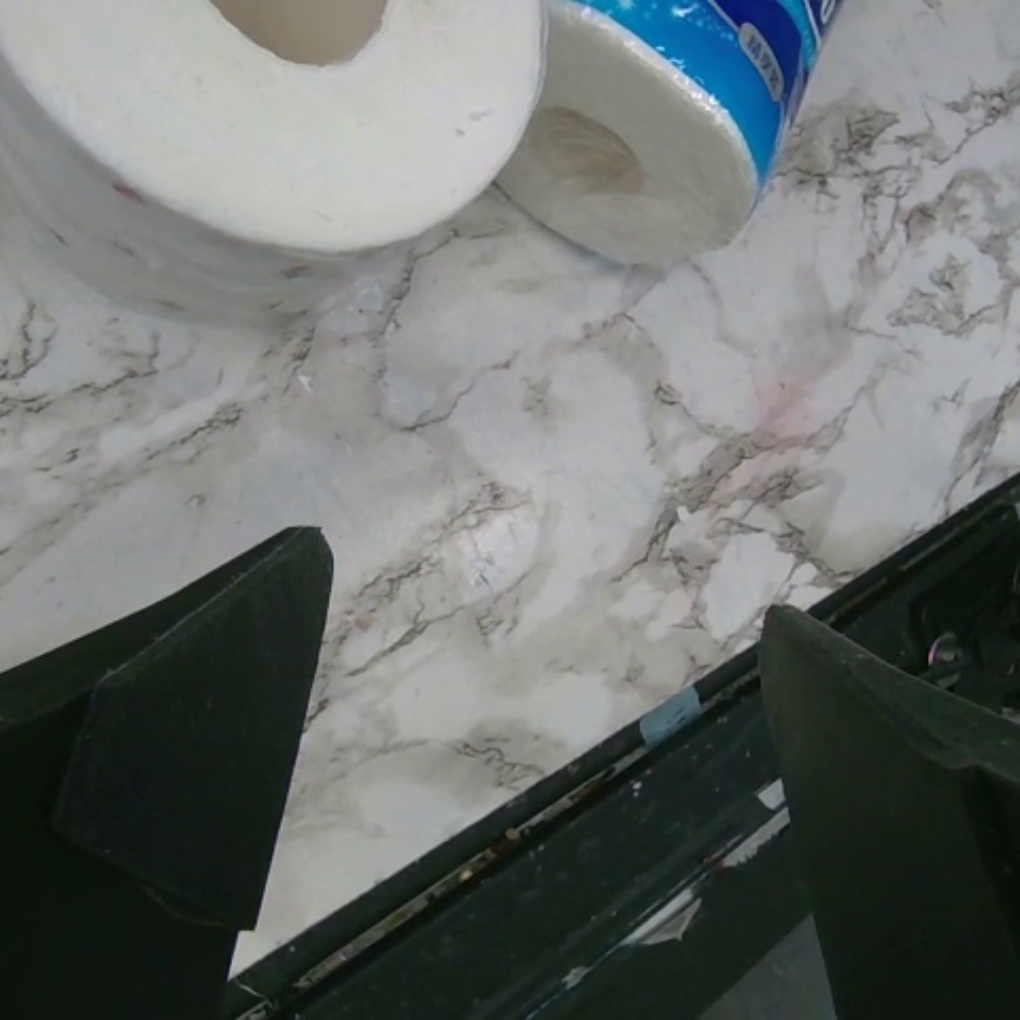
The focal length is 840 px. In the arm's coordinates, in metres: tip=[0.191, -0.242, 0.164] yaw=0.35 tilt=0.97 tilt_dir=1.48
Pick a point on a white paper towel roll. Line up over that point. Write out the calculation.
White paper towel roll: pixel (207, 154)
Where the gripper would land: (312, 565)
Offset right in the picture ≈ -0.049 m
Offset up in the picture ≈ 0.085 m
Picture right, in the arm's axes = (cos(yaw), sin(yaw)) = (cos(0.35), sin(0.35)) = (0.939, 0.343)
Picture up, in the arm's axes = (-sin(yaw), cos(yaw)) = (-0.343, 0.939)
Move = offset right × picture right + offset up × picture up = -0.049 × (0.939, 0.343) + 0.085 × (-0.343, 0.939) = (-0.075, 0.063) m
New position = tip + move = (0.191, -0.242) + (-0.075, 0.063) = (0.116, -0.179) m
Distance to move = √((-0.075)² + 0.063²) = 0.098 m
Already lined up (within 0.02 m)? 0.098 ≥ 0.02, so no
